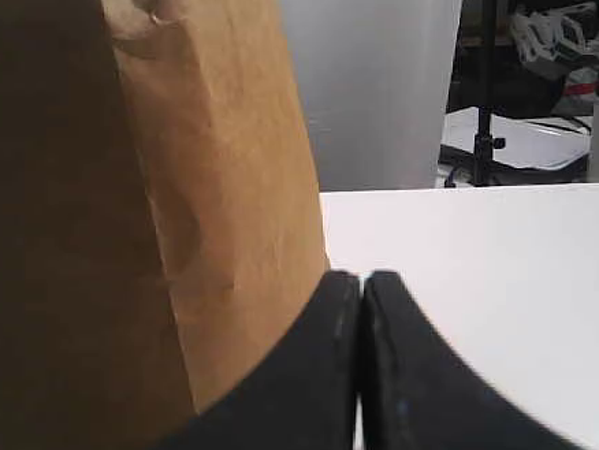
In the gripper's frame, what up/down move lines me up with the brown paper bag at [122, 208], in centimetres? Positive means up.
-3.1
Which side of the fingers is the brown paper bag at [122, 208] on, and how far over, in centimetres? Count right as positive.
-8.7
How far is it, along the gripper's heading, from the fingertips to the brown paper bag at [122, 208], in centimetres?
13.5
